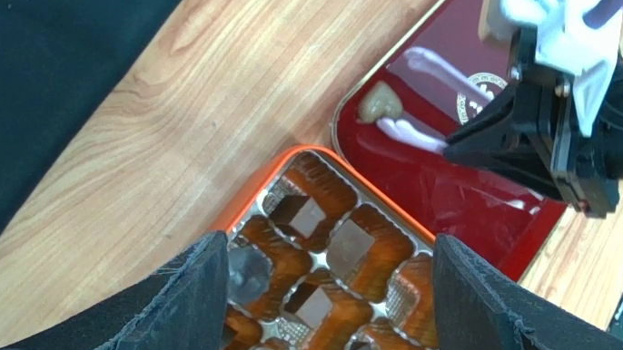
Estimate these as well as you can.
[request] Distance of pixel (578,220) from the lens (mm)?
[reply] 433mm
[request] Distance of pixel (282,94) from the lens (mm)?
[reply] 367mm
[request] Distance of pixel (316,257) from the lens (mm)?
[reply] 305mm
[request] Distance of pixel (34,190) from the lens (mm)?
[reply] 310mm
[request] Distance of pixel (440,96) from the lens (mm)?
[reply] 406mm
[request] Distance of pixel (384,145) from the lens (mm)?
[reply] 384mm
